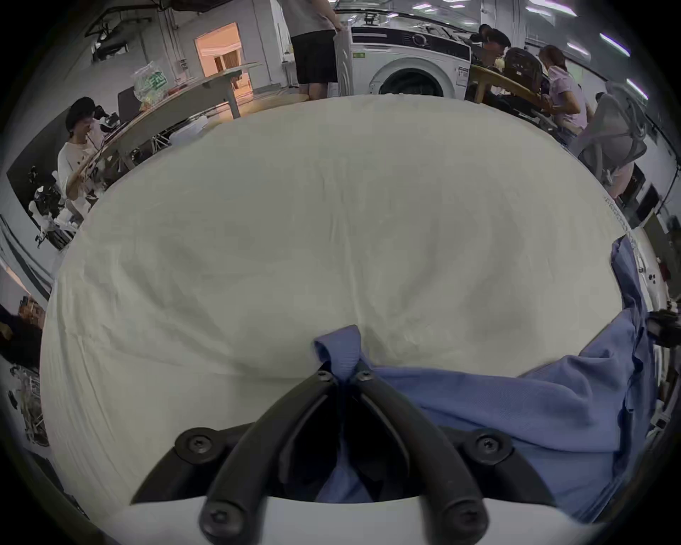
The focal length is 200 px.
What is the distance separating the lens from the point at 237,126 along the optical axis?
37.7 centimetres

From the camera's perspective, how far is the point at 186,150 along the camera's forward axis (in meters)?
0.353

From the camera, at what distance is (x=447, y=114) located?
1.110 ft
